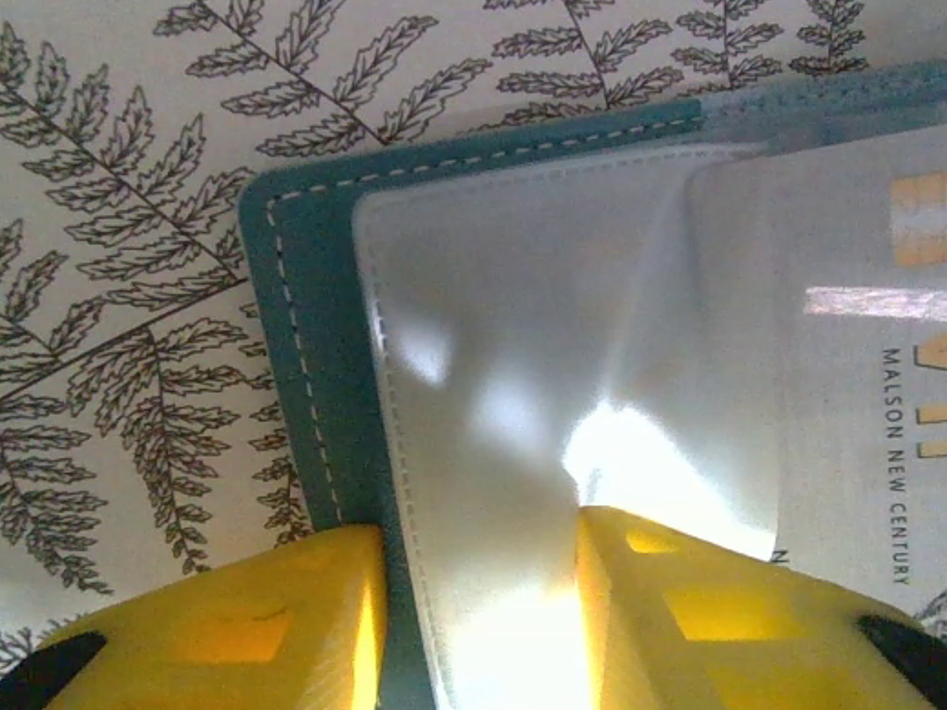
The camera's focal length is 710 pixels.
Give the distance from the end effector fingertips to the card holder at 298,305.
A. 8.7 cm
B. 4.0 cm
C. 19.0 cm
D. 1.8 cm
B
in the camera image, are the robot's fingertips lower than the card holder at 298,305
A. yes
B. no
A
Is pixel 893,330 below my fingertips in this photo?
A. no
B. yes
A
